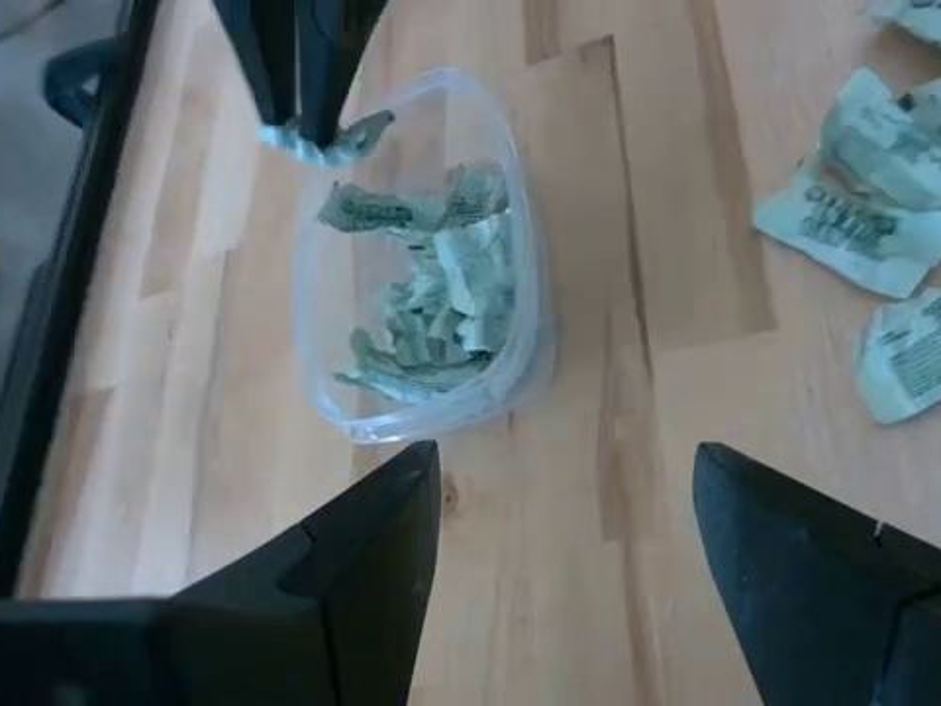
The gap from the gripper tips to the tub at <428, 275> is around 13.3 cm.
